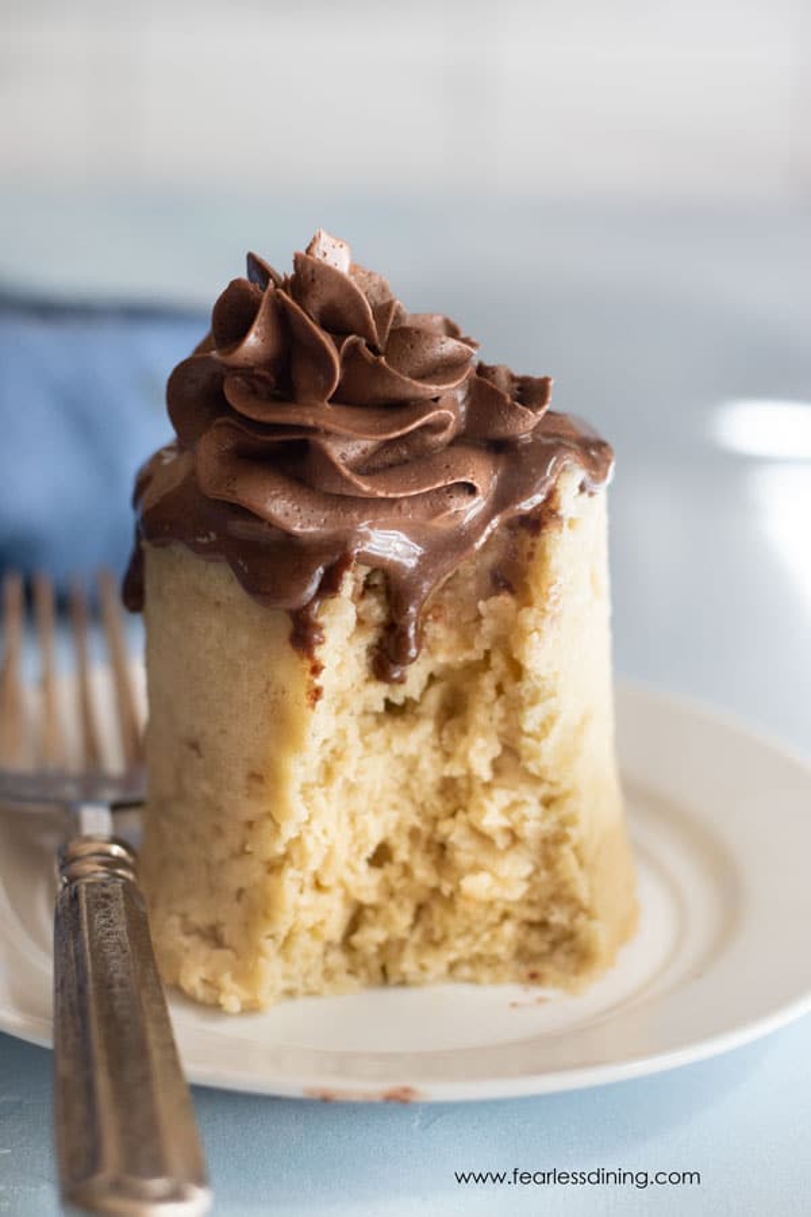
Need the vanilla cake's length. Roughly is fine. Say it as you would aloud.
Eleven centimetres

Tell me the width of the piped frosting swirl in the real world. Roughly is fine. Say it as you would aloud.
Six centimetres

The vanilla cake: how wide? Roughly is fine. Say it as you would aloud.
Seven centimetres

